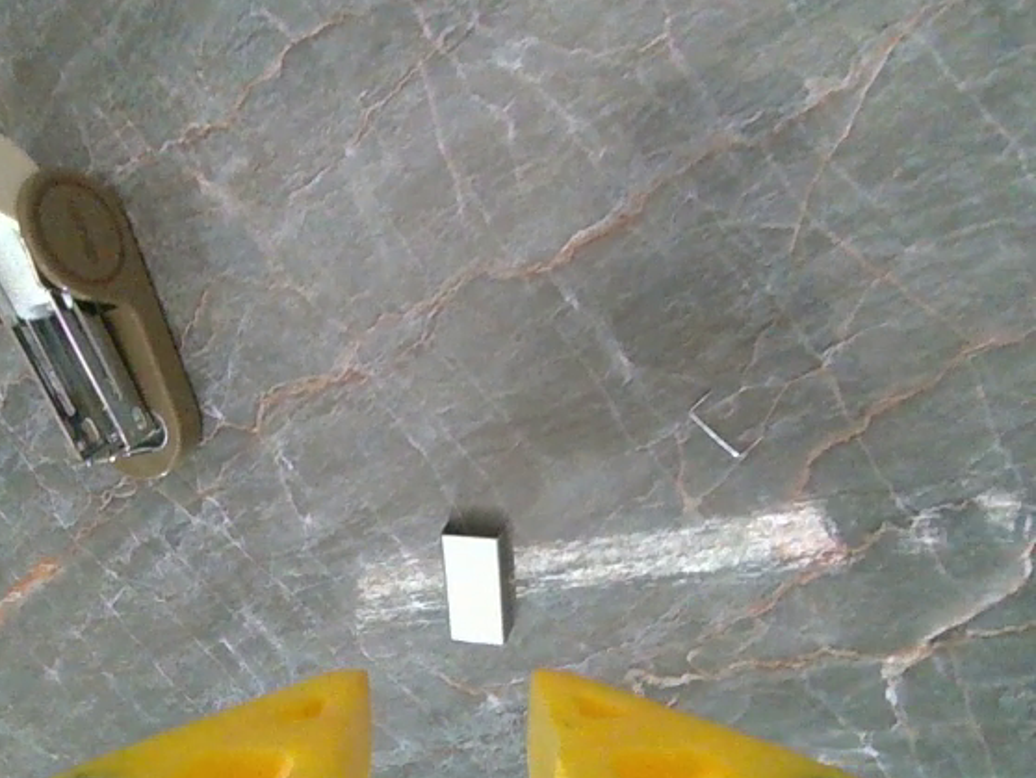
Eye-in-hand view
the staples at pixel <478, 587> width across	14 mm
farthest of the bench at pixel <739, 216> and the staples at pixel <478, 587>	the staples
